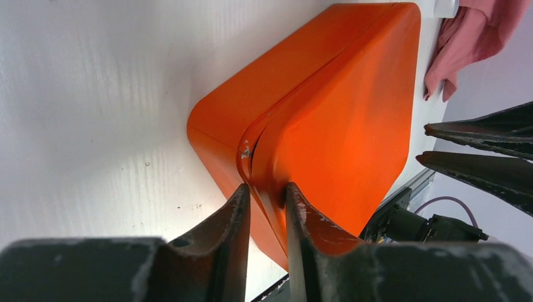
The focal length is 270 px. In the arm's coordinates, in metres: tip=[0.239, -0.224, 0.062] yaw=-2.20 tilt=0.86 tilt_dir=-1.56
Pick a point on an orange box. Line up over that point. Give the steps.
Orange box: pixel (302, 122)
Where the gripper would land: (211, 155)
Error right in the image ≈ 0.012 m
Error up in the image ≈ 0.036 m
Image right, in the arm's axes = (cos(yaw), sin(yaw)) = (cos(-2.20), sin(-2.20)) = (-0.589, -0.808)
Image up, in the arm's axes = (-sin(yaw), cos(yaw)) = (0.808, -0.589)
Move = error right * image right + error up * image up = 0.012 * (-0.589, -0.808) + 0.036 * (0.808, -0.589) = (0.022, -0.031) m
Target = tip + move = (0.239, -0.224) + (0.022, -0.031) = (0.261, -0.255) m
Length of the move = sqrt(0.022^2 + (-0.031)^2) = 0.038 m
Lined up to begin with (within 0.02 m)? 0.038 >= 0.02, so no
